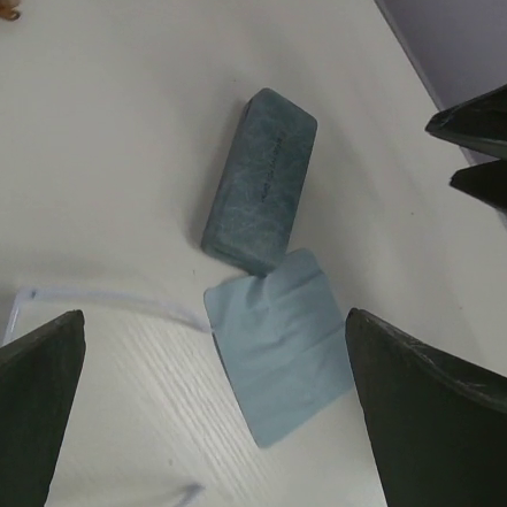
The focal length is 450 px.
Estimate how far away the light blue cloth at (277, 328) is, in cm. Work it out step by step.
Physical span ≈ 13.0 cm
Endpoints: (256, 277), (313, 415)
Span in the image = √((313 − 256)² + (415 − 277)²) = 149 px
Depth = focal length × physical span ÷ span in the image = 450 × 13.0 ÷ 149 = 39.3 cm
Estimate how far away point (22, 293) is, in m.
0.31
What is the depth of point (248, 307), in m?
0.38
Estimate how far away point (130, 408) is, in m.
0.32
